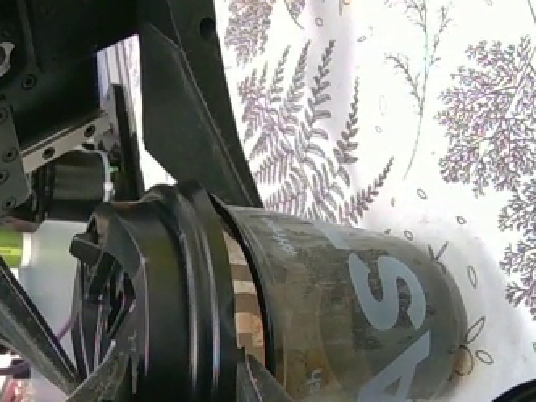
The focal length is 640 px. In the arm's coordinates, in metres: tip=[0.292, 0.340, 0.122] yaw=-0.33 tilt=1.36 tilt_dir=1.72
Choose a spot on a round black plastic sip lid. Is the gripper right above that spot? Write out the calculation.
Round black plastic sip lid: pixel (152, 278)
Where the gripper would land: (330, 371)
Gap right in the image ≈ 0.008 m, after correcting for the viewing angle (in raw pixels, the point is left of the landing spot)
Gap up in the image ≈ 0.019 m
Image right, in the arm's axes = (cos(yaw), sin(yaw)) = (cos(-0.33), sin(-0.33)) = (0.946, -0.324)
Image up, in the arm's axes = (-sin(yaw), cos(yaw)) = (0.324, 0.946)
Move = gap right × image right + gap up × image up = 0.008 × (0.946, -0.324) + 0.019 × (0.324, 0.946) = (0.014, 0.015) m
Target = tip + move = (0.292, 0.340) + (0.014, 0.015) = (0.306, 0.355) m
Length of the move = √(0.014² + 0.015²) = 0.021 m
Lined up (within 0.02 m)? 0.021 ≥ 0.02, so no
